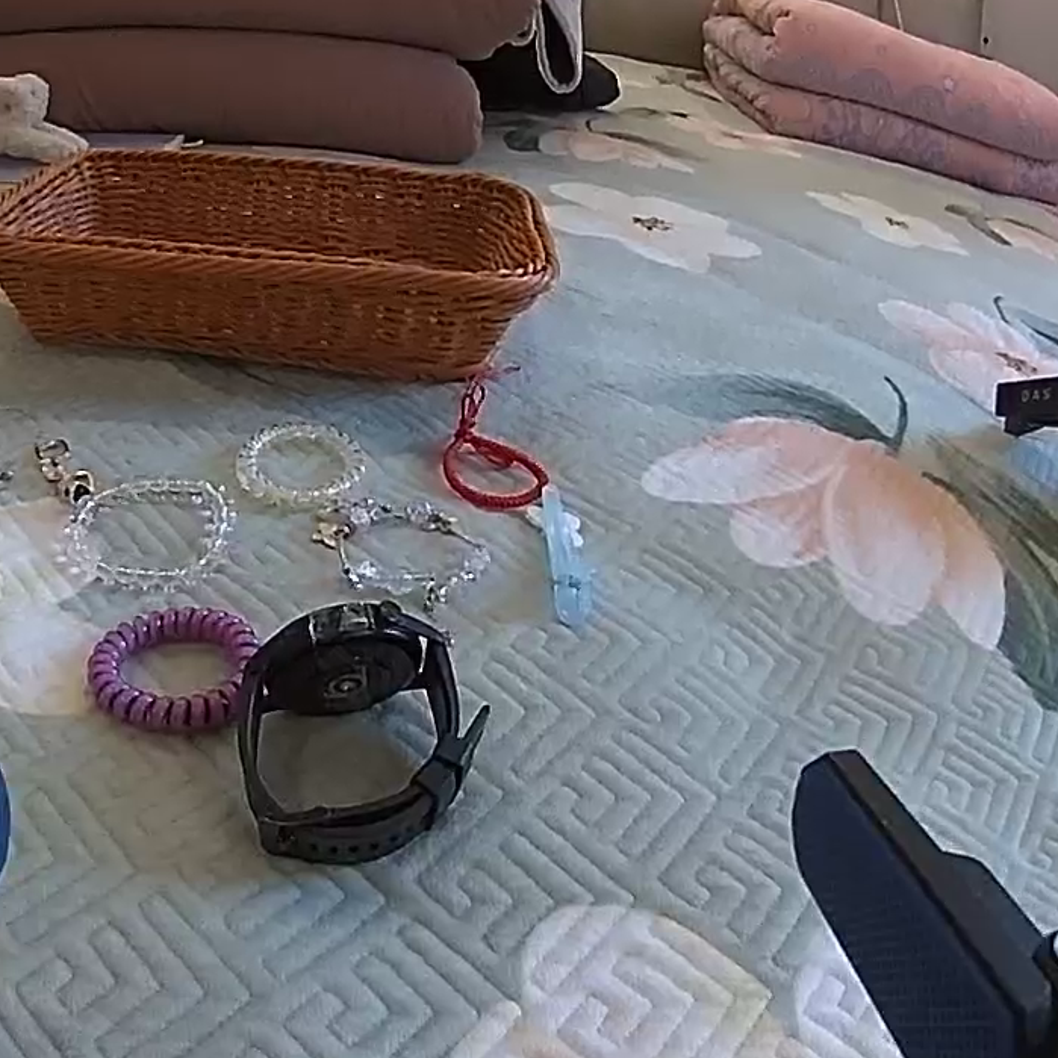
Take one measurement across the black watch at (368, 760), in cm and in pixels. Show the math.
Actual span ≈ 6.6 cm
Edges: (337, 605), (387, 853)
Span in the image = √((387 - 337)² + (853 - 605)²) = 253 px
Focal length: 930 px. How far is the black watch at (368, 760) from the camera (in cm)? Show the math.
Distance = focal length × actual span / span in the image = 930 × 6.6 / 253 = 24.3 cm
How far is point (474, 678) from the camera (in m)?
0.285
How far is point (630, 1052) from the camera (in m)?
0.187
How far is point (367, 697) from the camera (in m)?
0.265
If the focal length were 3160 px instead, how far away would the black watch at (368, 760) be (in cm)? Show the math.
Distance = focal length × actual span / span in the image = 3160 × 6.6 / 253 = 82.4 cm
